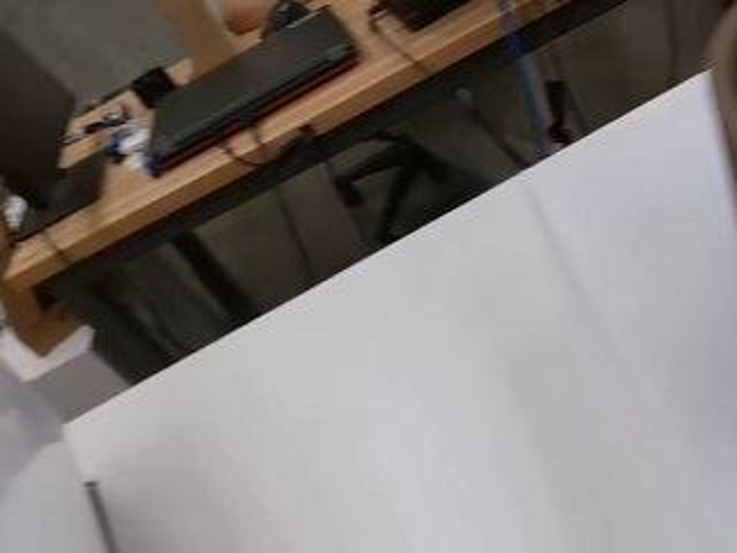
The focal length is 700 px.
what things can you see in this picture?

there's a wooden desk with a closed dark laptop on it, some cables, a dark chair base on the floor and a big white surface in front.

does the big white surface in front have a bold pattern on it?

no, it looks plain white with just some faint shading.

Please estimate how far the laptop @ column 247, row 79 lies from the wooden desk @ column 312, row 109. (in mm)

149 mm.

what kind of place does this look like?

an office or lab workspace

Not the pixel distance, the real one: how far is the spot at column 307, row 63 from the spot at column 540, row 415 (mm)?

729 mm.

